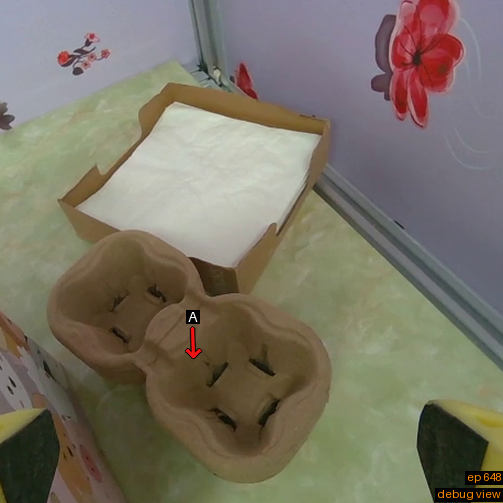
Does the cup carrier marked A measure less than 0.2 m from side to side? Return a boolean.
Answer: true
